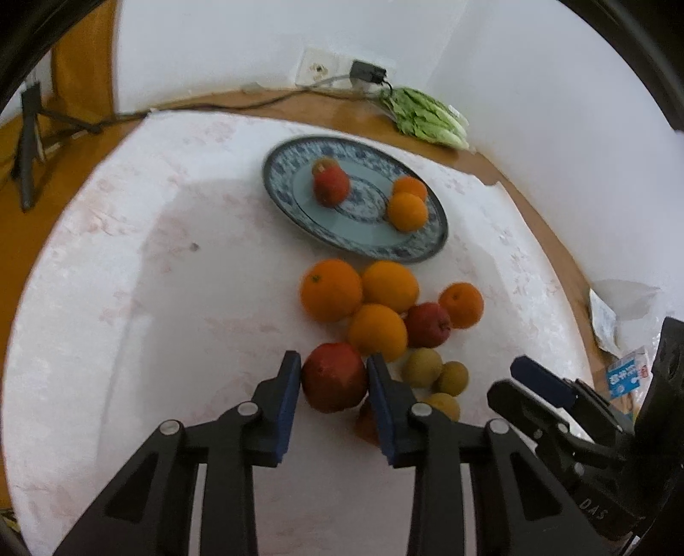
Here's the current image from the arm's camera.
<question>Next: depth of the point at [253, 125] minus depth of the red apple at [334, 377]. A rough figure will do. Reply in plain English.</question>
<answer>Depth difference is 160 mm.</answer>
<question>how far away is the point at [407, 453] from the camera in this shot
A rough figure will do. Reply in plain English.</question>
<answer>The camera is 64 mm from the point at [407, 453].</answer>
<question>which is deeper the blue-patterned plate at [355, 245] or the white-covered table at [149, 299]
Reply in plain English.</question>
<answer>I'd go with the blue-patterned plate.</answer>
